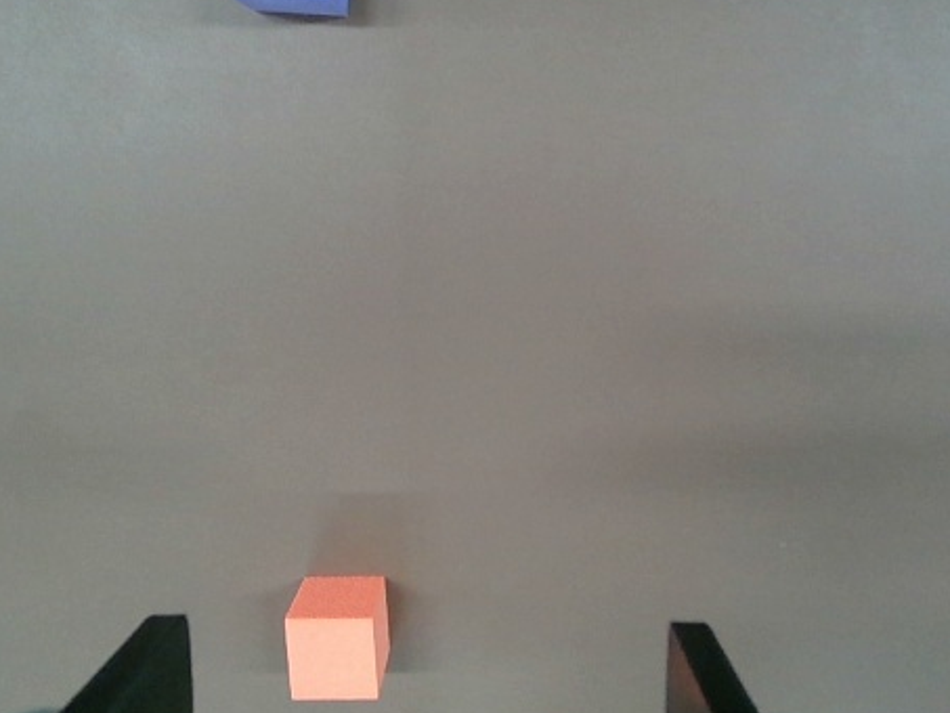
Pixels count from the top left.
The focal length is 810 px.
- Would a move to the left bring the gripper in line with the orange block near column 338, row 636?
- Yes
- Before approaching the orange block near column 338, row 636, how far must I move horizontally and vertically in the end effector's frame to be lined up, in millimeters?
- Go 87 mm to the left and 181 mm down.
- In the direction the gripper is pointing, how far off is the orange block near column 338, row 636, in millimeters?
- That'd be 360 mm.
